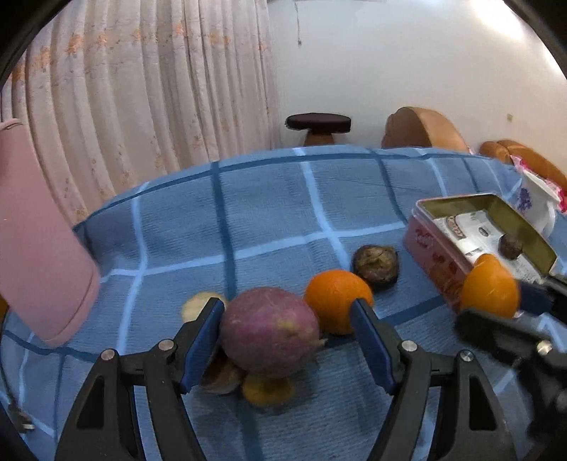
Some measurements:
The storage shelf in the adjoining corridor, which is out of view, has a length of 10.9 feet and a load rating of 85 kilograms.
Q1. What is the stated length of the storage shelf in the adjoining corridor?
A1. The stated length of the storage shelf is 10.9 feet.

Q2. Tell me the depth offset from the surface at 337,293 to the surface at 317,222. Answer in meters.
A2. Something like 0.105 m.

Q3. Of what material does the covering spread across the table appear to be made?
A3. Woven fabric

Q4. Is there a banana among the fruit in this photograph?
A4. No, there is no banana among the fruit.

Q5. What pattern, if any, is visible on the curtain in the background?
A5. The curtain bears horizontal bands of small orange floral motifs on a pale ground.

